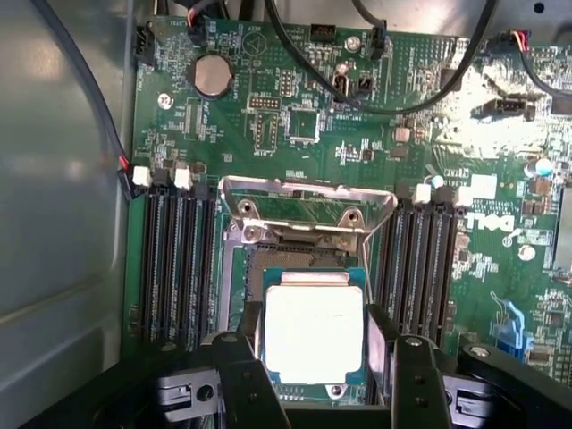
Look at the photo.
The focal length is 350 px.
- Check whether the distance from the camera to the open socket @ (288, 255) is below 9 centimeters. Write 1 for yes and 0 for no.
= 0
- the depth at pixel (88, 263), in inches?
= 6.4
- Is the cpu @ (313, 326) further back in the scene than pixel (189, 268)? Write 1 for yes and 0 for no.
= 0
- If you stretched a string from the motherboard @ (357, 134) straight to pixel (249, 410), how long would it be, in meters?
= 0.148
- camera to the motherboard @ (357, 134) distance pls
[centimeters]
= 18.5
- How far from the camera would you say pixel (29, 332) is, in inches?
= 5.0
